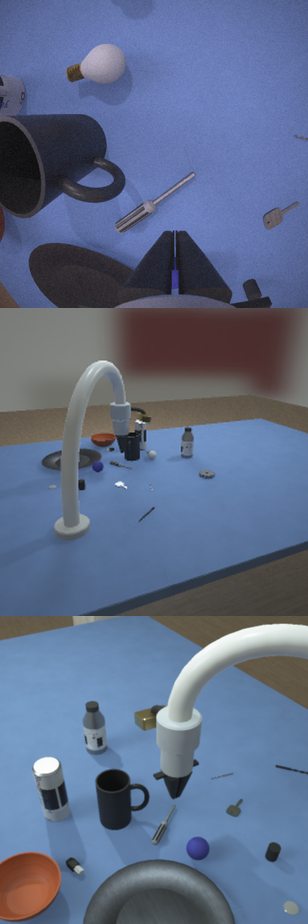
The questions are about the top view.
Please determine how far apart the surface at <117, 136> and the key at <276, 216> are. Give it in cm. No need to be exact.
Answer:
21cm
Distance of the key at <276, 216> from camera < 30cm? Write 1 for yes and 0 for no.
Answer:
1
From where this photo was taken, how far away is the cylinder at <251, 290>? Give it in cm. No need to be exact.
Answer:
20cm
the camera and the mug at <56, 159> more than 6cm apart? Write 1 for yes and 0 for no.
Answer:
1
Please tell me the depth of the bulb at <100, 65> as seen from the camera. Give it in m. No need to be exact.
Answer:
0.14m
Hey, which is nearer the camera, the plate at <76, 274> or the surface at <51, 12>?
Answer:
The surface at <51, 12>
